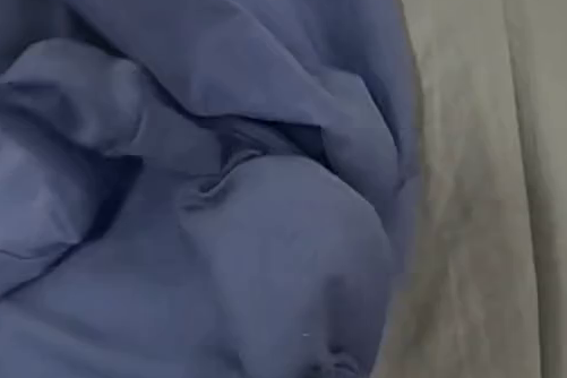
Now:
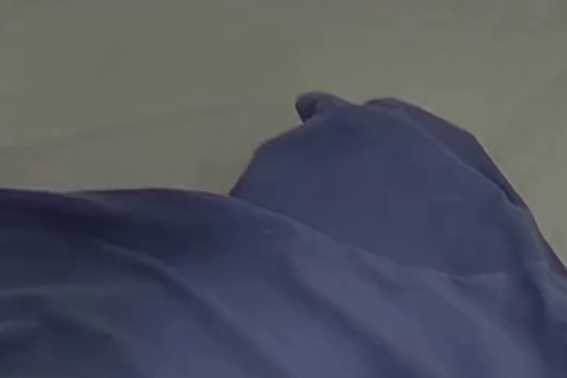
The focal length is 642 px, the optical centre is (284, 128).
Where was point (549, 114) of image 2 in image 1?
out of view
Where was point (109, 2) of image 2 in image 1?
out of view
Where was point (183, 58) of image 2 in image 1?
out of view
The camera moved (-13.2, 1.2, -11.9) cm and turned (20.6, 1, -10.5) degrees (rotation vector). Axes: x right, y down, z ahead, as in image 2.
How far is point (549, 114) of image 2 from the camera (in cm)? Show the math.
In image 1: out of view, so can't triangulate
Estimated depth ≈ 50.6 cm
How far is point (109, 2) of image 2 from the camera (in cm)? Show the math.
In image 1: out of view, so can't triangulate
Estimated depth ≈ 79.7 cm
